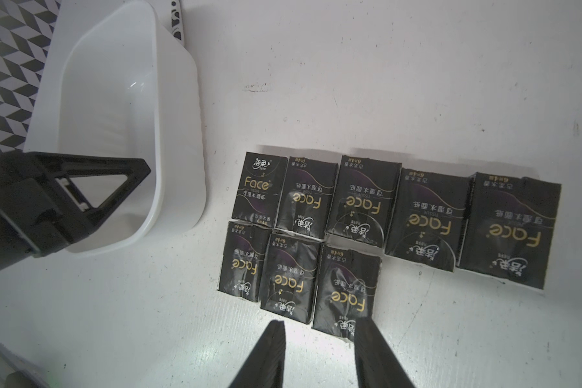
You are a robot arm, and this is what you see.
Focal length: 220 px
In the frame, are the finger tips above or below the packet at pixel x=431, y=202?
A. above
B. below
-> B.
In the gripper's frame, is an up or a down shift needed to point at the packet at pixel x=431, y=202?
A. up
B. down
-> A.
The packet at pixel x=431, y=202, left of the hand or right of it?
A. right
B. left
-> A.
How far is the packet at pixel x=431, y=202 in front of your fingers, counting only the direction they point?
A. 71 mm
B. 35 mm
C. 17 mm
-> A.
